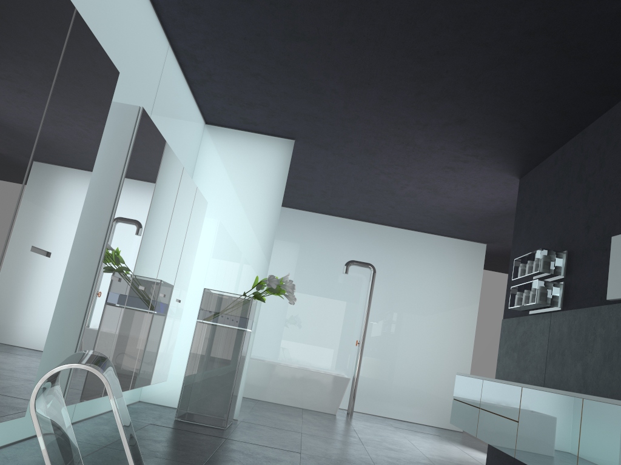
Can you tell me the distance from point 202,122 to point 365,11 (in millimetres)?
3492

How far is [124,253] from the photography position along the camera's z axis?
4.22 m

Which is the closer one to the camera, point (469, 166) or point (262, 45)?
point (262, 45)

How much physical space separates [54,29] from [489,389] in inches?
171

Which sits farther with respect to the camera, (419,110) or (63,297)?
(419,110)

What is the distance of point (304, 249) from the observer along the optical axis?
11022 millimetres

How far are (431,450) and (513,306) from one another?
2483mm

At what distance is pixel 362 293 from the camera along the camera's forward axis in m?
10.9

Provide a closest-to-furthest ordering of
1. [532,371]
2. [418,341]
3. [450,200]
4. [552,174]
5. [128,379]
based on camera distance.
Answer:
[128,379], [532,371], [552,174], [450,200], [418,341]

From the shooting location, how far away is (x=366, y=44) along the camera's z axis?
15.9 ft

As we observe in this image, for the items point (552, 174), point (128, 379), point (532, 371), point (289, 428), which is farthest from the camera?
point (289, 428)

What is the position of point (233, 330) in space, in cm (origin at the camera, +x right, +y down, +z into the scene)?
(-88, 99, 614)

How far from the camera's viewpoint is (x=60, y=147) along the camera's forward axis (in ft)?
9.74

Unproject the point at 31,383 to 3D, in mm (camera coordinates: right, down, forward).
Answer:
(-1624, 812, 3126)

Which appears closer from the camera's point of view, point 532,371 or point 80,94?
point 80,94

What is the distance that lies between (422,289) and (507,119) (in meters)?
5.63

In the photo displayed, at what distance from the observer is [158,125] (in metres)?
5.61

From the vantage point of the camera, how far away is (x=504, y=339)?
673 cm

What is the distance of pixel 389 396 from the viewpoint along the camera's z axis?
34.4 ft

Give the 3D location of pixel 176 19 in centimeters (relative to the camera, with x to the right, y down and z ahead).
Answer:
(-126, -210, 503)

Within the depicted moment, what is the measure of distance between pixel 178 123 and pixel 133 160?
2364mm

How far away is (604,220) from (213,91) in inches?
174

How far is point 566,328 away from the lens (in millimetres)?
5164
